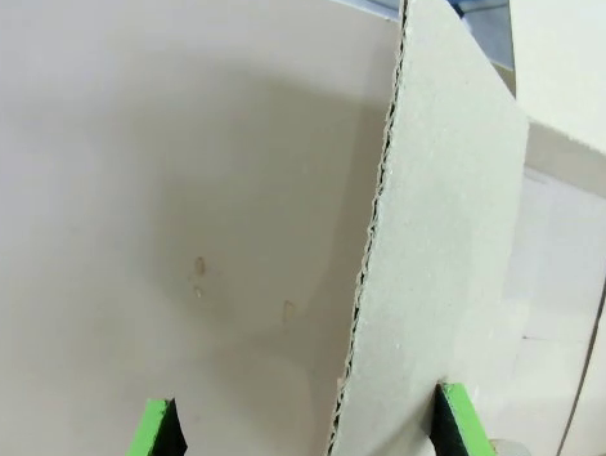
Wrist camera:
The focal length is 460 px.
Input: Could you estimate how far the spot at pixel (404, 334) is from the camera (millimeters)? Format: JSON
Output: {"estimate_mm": 115}
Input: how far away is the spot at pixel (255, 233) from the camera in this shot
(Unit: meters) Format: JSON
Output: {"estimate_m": 0.259}
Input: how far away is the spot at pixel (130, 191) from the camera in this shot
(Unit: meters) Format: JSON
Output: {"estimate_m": 0.237}
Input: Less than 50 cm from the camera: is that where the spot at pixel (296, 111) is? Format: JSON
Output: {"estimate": true}
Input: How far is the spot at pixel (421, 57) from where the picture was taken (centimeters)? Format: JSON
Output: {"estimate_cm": 10.8}
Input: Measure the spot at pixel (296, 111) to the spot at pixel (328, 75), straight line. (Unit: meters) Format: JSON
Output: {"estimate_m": 0.030}
